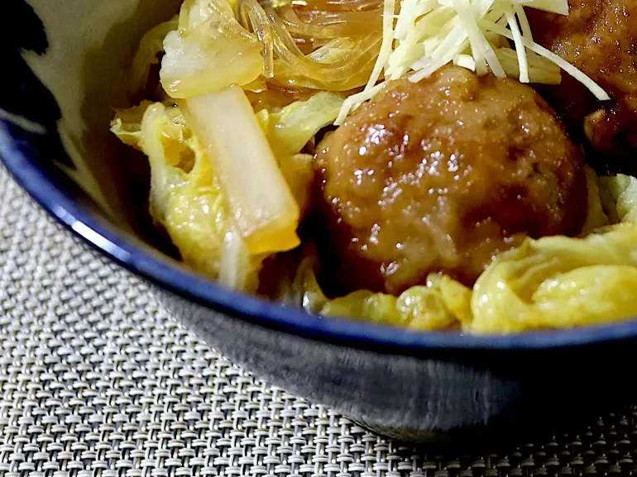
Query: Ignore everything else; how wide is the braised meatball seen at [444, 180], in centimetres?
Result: About 4.9cm.
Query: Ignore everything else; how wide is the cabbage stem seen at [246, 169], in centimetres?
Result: About 1.2cm.
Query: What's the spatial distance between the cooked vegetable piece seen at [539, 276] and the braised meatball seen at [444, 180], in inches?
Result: Straight line: 1.0in.
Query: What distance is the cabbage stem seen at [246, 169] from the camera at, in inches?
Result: Around 10.0in.
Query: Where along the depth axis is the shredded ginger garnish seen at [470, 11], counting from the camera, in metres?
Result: It's 0.267m away.
